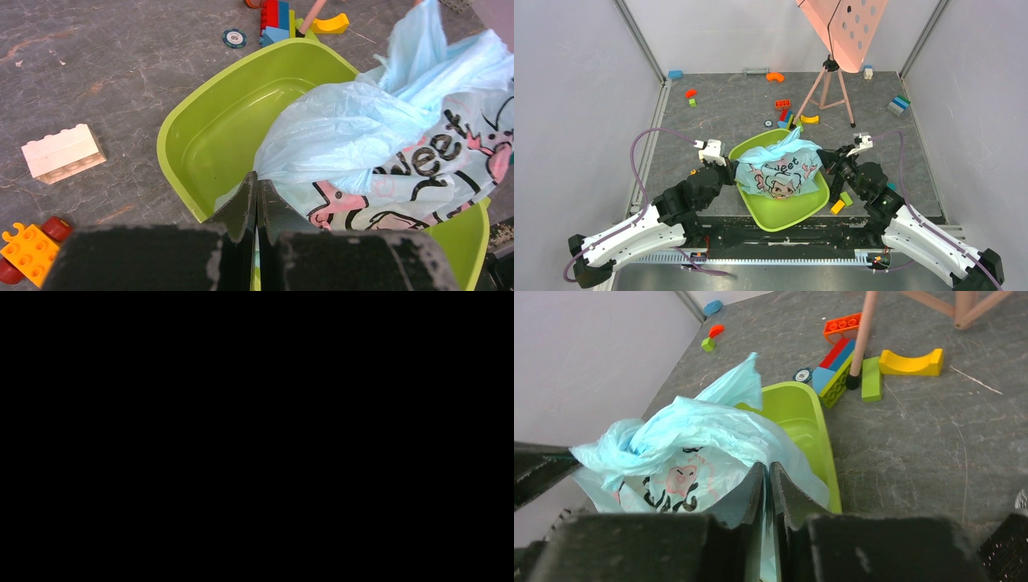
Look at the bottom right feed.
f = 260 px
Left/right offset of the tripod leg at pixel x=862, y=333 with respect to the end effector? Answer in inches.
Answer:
4.6 in to the right
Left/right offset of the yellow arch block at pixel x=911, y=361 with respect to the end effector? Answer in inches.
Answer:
7.8 in to the right
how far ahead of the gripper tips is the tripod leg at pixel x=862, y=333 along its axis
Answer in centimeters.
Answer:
22.8 cm
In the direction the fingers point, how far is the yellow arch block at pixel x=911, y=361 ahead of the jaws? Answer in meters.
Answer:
0.228 m
